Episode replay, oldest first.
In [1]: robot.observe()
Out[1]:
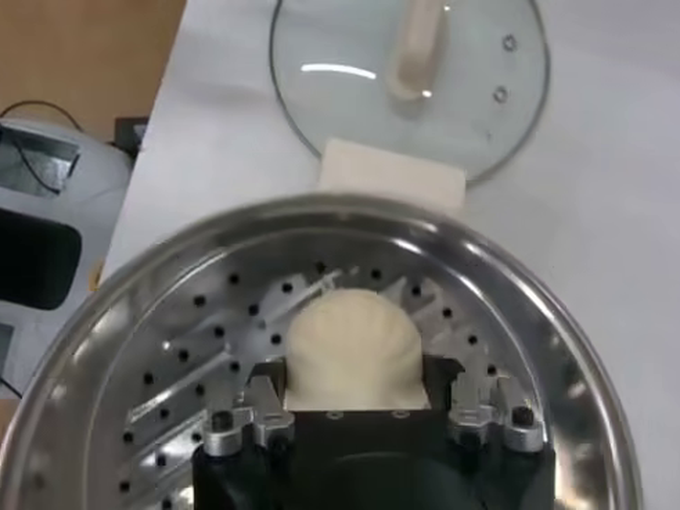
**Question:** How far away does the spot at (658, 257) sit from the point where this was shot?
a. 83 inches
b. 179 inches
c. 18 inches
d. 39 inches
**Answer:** c.

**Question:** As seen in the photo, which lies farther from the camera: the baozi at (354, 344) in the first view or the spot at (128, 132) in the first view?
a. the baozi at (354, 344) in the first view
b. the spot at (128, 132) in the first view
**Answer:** b.

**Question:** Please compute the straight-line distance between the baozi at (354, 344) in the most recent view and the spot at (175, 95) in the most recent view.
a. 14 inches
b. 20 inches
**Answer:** a.

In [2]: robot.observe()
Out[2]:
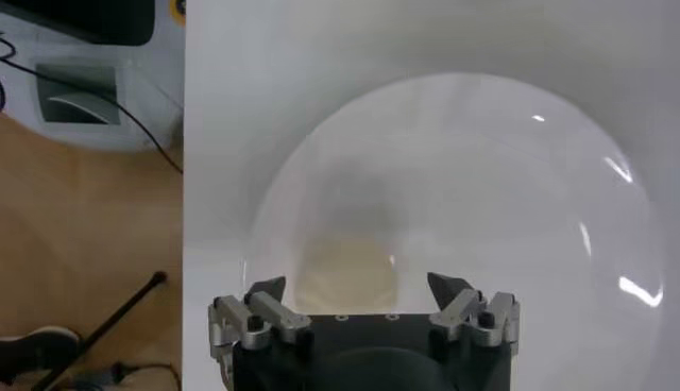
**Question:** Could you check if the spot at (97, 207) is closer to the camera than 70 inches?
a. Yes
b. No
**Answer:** a.

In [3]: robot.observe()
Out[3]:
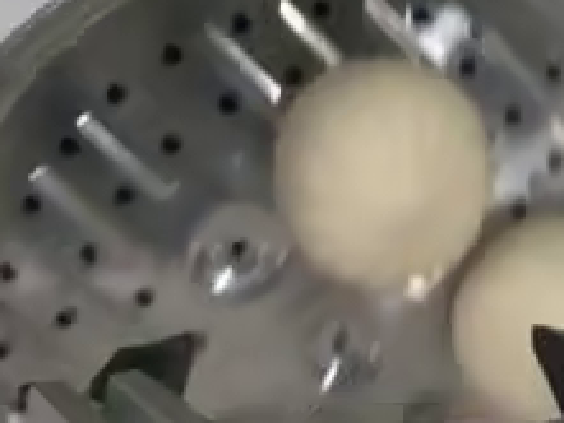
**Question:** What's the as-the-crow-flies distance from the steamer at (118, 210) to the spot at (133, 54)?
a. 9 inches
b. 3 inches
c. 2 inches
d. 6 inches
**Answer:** c.

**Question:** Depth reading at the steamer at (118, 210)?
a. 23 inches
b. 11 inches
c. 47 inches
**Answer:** b.

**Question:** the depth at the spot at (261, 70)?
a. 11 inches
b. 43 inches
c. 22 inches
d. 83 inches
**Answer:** a.

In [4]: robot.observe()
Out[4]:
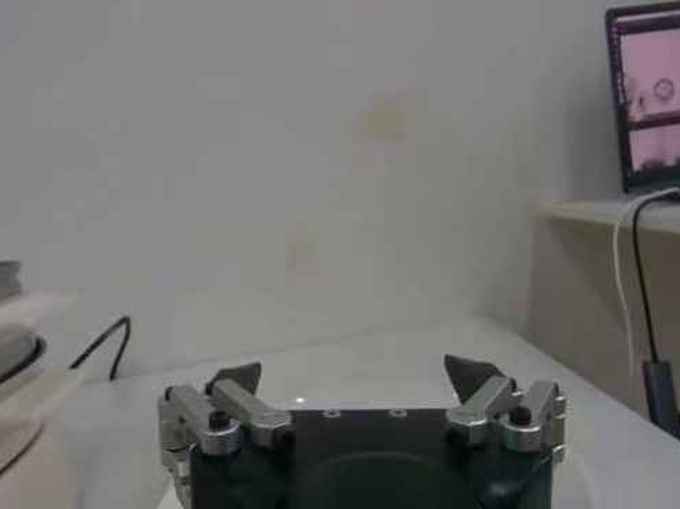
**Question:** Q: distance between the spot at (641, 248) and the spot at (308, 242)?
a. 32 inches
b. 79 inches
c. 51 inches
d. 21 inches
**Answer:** d.

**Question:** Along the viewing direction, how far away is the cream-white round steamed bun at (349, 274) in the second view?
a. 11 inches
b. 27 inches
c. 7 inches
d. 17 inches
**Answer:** a.

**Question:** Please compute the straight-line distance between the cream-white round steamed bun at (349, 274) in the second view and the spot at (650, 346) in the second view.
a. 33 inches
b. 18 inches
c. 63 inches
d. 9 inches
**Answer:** d.

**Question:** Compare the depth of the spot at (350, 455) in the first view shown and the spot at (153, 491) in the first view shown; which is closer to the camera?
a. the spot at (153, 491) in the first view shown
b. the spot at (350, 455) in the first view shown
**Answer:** b.

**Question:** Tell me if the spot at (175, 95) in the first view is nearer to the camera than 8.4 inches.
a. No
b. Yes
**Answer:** a.

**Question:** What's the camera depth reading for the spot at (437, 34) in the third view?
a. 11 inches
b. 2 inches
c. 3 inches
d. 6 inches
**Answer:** a.

